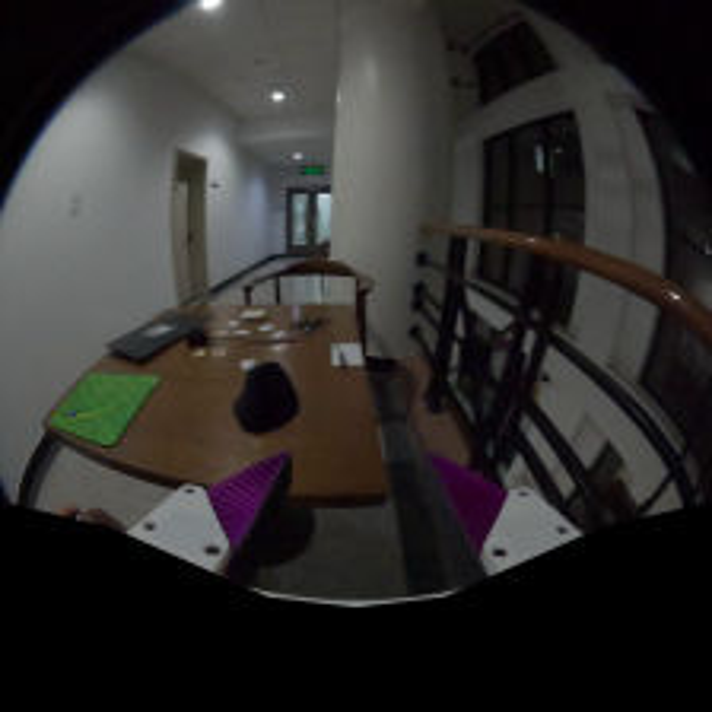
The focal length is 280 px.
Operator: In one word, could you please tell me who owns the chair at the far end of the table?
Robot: Unknown
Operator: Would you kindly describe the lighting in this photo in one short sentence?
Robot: The scene is rather dim, with a few small ceiling lights glowing in the corridor.
Operator: Depth of the lit corridor at pixel (309, 217) from the viewer?
Robot: 695.7cm
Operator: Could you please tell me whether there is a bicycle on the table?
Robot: No, there isn't.
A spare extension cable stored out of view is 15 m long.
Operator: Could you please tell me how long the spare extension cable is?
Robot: The spare extension cable is 15 m long.
